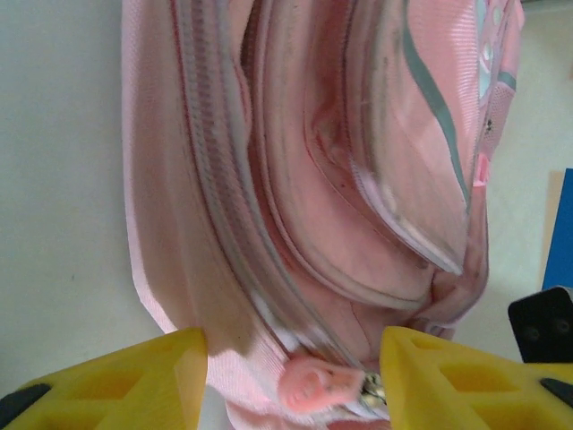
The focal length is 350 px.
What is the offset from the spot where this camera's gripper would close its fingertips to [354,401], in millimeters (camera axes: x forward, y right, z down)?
(3, 17, 17)

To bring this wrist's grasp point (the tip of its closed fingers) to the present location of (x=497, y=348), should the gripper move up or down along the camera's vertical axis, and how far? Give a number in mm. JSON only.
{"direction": "down", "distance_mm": 147}

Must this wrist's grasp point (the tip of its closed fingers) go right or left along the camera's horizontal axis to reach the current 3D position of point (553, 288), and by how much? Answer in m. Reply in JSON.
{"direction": "right", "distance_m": 0.151}

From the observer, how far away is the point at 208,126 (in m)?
0.077

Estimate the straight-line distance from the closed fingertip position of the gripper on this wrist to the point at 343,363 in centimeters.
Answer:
1.6

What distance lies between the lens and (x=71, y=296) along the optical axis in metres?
0.095

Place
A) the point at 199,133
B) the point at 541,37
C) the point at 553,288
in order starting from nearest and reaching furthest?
the point at 199,133, the point at 553,288, the point at 541,37

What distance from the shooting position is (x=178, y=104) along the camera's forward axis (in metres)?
0.081

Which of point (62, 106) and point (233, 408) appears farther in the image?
point (233, 408)

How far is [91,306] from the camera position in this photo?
3.93 inches

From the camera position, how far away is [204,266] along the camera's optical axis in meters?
0.089

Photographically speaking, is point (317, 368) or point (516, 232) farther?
point (516, 232)

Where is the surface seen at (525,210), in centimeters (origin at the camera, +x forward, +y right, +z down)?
(46.9, 32.0, -0.5)

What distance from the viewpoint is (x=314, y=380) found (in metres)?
0.092

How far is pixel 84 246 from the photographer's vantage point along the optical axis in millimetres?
96

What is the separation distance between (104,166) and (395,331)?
8.8cm

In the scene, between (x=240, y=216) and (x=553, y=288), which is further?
(x=553, y=288)

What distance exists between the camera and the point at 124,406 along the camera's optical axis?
5.7 cm

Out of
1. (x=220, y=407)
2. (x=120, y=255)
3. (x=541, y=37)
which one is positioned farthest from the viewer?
(x=541, y=37)

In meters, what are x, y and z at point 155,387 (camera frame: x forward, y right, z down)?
(0.063, -0.024, 0.031)

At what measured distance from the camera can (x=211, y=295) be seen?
9.0 centimetres

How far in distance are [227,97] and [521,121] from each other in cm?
53.4

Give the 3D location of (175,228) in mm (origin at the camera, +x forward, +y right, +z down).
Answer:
(92, -29, 4)

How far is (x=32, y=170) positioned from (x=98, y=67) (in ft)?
0.102

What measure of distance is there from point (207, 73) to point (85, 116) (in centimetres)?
4.0

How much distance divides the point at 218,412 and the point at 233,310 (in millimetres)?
85
